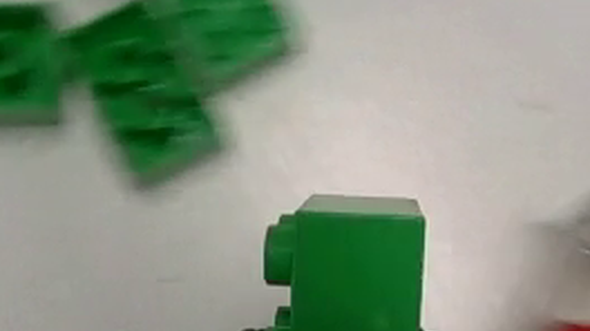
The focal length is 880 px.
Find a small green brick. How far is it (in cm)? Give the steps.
Location: (5, 59)
Opposite edges: (4, 5), (4, 121)
Size in pixels = 121 - 5 = 116 px
Real size ≈ 3.4 cm
Distance from the camera = focal length · real size / size in pixels = 880 · 3.4 / 116 = 25.8 cm
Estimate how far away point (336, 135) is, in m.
0.28
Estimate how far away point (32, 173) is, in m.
0.27
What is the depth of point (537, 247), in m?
0.28
